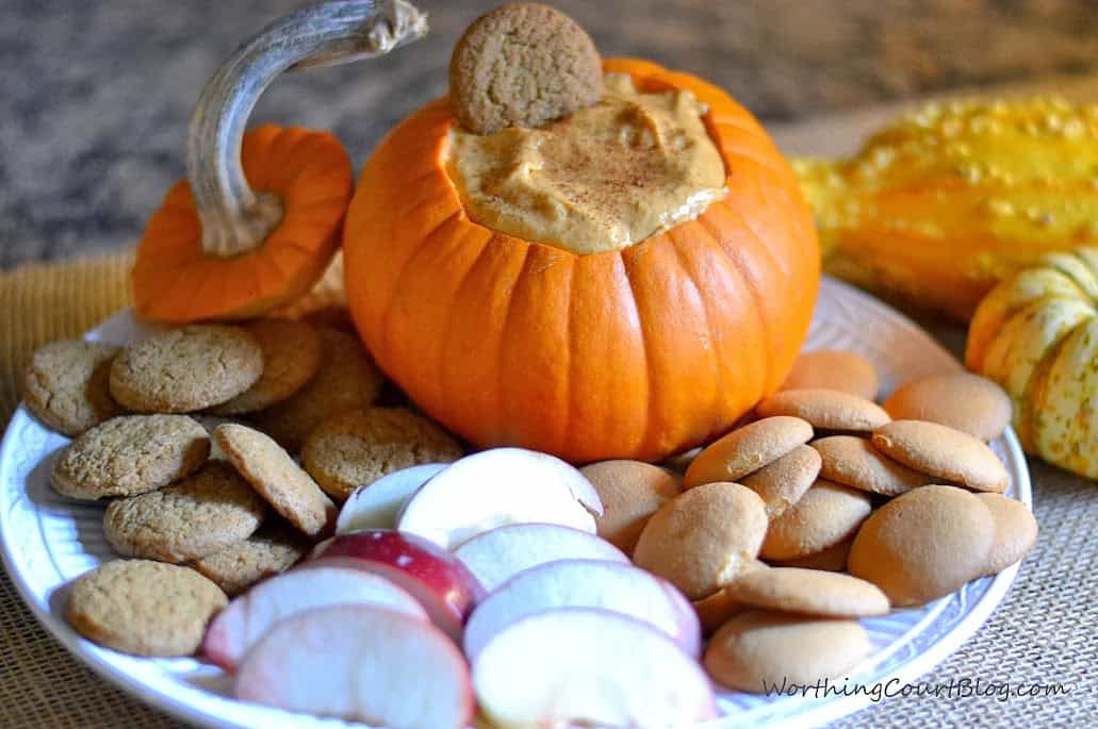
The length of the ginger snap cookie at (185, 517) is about 5.0 cm.
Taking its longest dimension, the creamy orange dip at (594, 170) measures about 8.8 cm.
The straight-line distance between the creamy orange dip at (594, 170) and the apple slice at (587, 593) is 16.0 cm.
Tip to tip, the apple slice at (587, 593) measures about 6.1 cm.
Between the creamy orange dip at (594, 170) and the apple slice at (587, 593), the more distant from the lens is the creamy orange dip.
